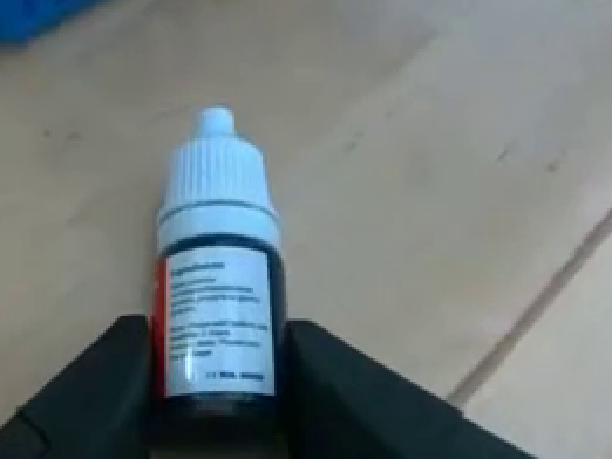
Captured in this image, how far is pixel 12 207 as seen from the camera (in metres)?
0.114

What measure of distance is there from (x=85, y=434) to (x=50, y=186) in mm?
59

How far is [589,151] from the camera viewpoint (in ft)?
0.450

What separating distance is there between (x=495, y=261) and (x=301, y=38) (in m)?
0.051

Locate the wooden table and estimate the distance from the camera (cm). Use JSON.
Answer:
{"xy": [517, 214], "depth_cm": 12.9}

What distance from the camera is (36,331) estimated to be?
10.6 centimetres

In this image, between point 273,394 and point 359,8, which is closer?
point 273,394

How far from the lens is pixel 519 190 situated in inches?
5.18

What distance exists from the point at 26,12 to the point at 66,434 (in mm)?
83

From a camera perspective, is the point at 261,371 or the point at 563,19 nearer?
the point at 261,371

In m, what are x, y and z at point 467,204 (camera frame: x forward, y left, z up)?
(0.129, -0.025, 0.004)

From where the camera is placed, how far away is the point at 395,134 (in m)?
0.133

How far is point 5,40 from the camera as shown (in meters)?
0.126

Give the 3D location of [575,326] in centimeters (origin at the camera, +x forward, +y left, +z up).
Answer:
(12.2, -3.8, -1.4)

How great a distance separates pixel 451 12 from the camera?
0.482ft

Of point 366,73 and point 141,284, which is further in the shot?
point 366,73

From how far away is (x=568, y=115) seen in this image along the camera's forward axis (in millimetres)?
140

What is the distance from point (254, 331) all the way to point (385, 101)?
0.186 feet

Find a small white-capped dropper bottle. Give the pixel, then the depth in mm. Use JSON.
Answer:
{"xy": [216, 293], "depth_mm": 96}
